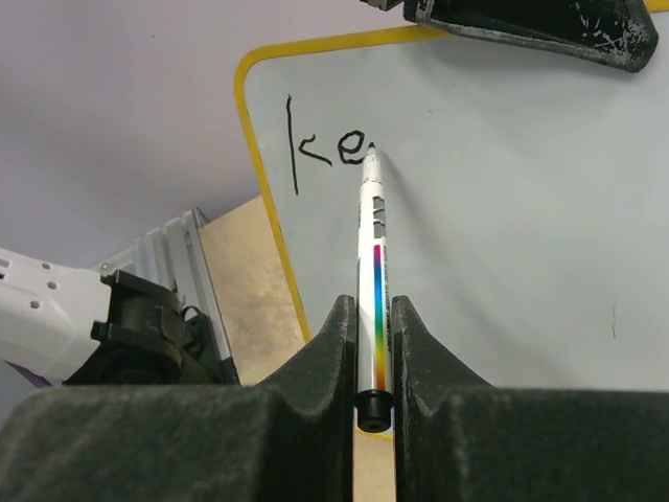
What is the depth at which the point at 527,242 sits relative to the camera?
0.209 meters

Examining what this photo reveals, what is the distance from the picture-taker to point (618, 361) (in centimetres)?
21.2

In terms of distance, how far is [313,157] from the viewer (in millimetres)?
253

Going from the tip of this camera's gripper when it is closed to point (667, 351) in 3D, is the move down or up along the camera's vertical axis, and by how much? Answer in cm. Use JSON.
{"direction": "down", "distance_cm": 1.9}

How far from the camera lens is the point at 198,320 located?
0.519m

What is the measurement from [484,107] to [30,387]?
0.589m

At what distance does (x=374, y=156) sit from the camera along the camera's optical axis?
210 millimetres

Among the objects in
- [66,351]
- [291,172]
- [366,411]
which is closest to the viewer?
[366,411]

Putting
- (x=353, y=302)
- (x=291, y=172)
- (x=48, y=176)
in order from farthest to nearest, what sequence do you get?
(x=48, y=176), (x=291, y=172), (x=353, y=302)

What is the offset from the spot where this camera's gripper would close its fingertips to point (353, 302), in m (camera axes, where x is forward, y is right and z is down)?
(-0.011, -0.007, -0.013)

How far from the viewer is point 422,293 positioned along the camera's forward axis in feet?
0.848

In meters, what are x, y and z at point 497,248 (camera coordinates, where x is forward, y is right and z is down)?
(0.220, 0.081, -0.001)

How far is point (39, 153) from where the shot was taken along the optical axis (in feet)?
1.793

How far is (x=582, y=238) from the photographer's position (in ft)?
0.639

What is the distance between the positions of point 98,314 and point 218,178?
34.6 cm

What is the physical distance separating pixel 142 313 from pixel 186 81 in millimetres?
311

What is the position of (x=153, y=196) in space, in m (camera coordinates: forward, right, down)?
(0.634, -0.240, -0.073)

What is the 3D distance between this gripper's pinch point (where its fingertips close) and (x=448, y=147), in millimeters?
107

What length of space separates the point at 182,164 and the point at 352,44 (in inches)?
17.98

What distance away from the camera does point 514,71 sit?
0.588 feet

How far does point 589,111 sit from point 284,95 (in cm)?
14.8

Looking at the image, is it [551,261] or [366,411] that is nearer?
[366,411]

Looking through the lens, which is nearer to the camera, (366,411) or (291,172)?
(366,411)

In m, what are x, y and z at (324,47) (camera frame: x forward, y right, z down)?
(0.217, -0.004, -0.096)

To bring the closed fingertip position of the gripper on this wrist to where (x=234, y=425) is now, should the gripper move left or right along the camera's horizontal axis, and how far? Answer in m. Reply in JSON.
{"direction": "left", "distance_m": 0.021}

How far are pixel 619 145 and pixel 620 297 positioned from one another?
71 millimetres
